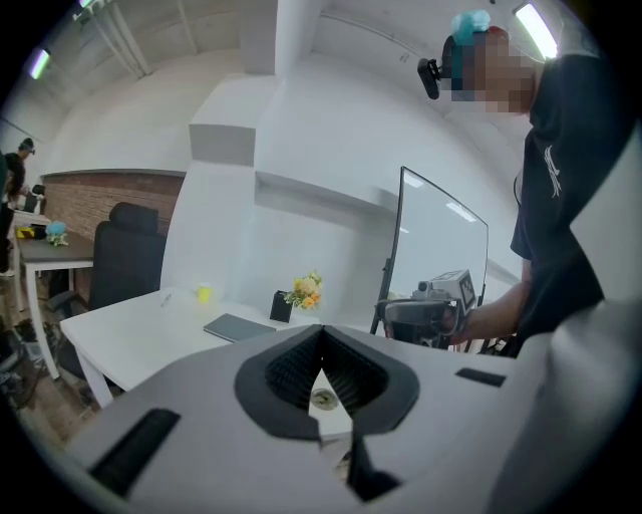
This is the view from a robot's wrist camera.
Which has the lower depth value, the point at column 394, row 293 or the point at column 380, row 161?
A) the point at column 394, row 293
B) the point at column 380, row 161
A

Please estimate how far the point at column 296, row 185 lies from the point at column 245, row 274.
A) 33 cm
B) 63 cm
B

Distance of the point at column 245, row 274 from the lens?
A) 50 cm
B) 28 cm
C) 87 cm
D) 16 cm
C

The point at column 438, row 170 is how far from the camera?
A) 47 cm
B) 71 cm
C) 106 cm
C

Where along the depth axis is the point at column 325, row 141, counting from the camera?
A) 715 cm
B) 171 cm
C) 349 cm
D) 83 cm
D

